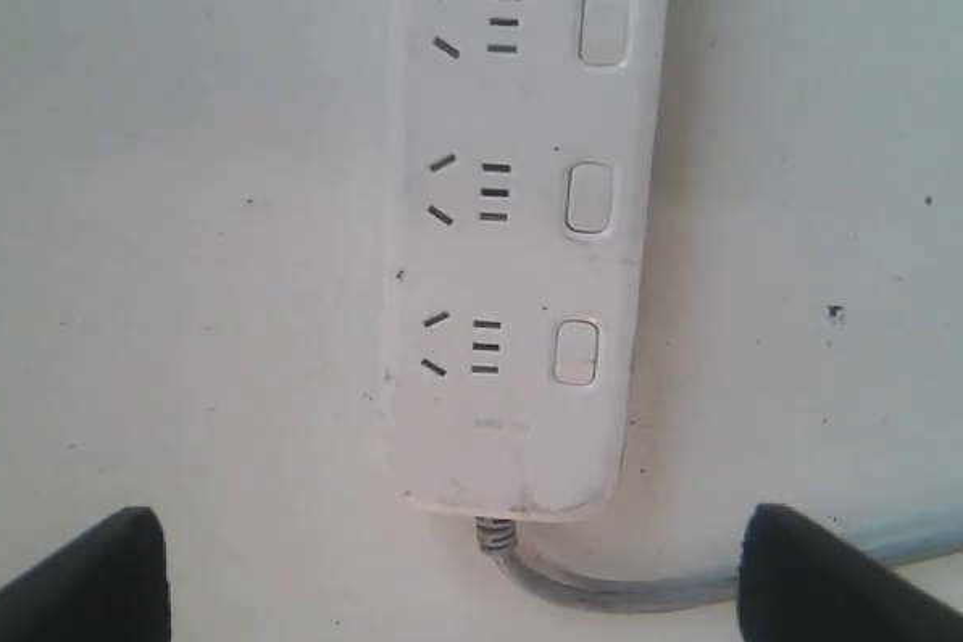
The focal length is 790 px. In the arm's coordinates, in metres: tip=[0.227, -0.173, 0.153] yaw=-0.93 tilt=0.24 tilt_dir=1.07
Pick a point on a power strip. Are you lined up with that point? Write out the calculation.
Power strip: pixel (528, 108)
Spot straight below the gripper: (488, 415)
Offset right in the picture ≈ 0.010 m
Offset up in the picture ≈ 0.081 m
Picture right, in the arm's axes = (cos(yaw), sin(yaw)) = (cos(-0.93), sin(-0.93)) = (0.598, -0.802)
Picture up, in the arm's axes = (-sin(yaw), cos(yaw)) = (0.802, 0.598)
Move = offset right · picture right + offset up · picture up = 0.010 · (0.598, -0.802) + 0.081 · (0.802, 0.598) = (0.071, 0.040) m
Goal = tip + move = (0.227, -0.173) + (0.071, 0.040) = (0.298, -0.133) m
Length of the move = √(0.071² + 0.040²) = 0.081 m
Lined up (within 0.02 m)? 0.081 ≥ 0.02, so no
